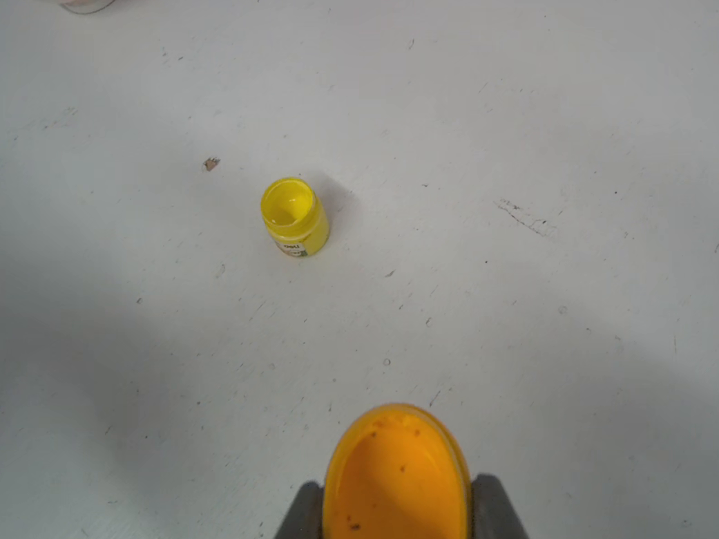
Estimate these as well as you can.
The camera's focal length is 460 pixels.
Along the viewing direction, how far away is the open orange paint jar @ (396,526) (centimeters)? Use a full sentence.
Seen from the camera, the open orange paint jar @ (396,526) lies at a depth of 8.4 cm.
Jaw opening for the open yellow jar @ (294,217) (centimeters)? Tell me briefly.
For the open yellow jar @ (294,217), the width is 3.2 cm.
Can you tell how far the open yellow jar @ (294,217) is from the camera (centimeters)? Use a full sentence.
Relative to the camera, the open yellow jar @ (294,217) sits at a depth of 26.2 cm.
